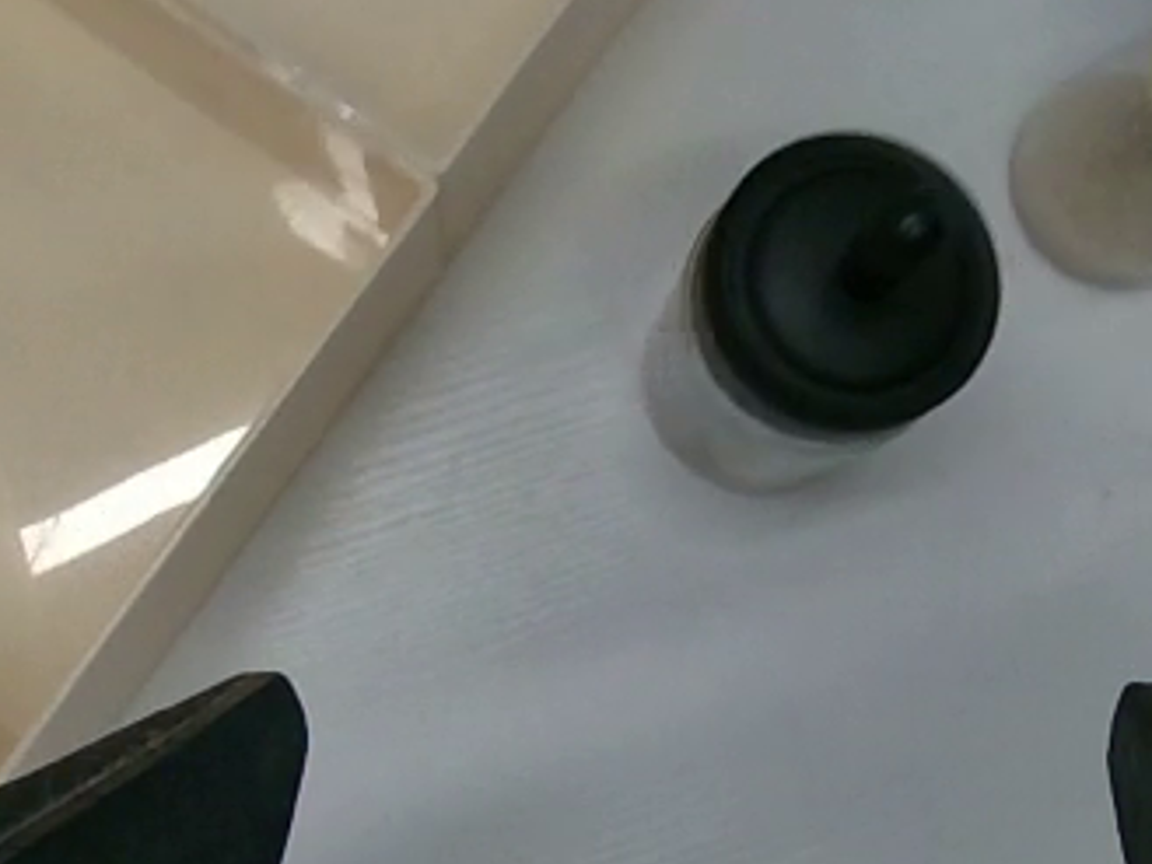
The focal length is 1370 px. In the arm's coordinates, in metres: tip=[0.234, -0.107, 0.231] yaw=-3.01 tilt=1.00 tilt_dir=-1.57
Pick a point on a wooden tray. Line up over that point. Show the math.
Wooden tray: at (36, 264)
Where the gripper would land: (564, 700)
Offset right in the picture ≈ -0.136 m
Offset up in the picture ≈ 0.109 m
Picture right, in the arm's axes = (cos(yaw), sin(yaw)) = (cos(-3.01), sin(-3.01)) = (-0.991, -0.131)
Picture up, in the arm's axes = (-sin(yaw), cos(yaw)) = (0.131, -0.991)
Move = offset right * picture right + offset up * picture up = -0.136 * (-0.991, -0.131) + 0.109 * (0.131, -0.991) = (0.149, -0.090) m
Target = tip + move = (0.234, -0.107) + (0.149, -0.090) = (0.383, -0.197) m
Length of the move = sqrt(0.149^2 + (-0.090)^2) = 0.174 m
Lined up before the move (within 0.02 m)? 0.174 >= 0.02, so no
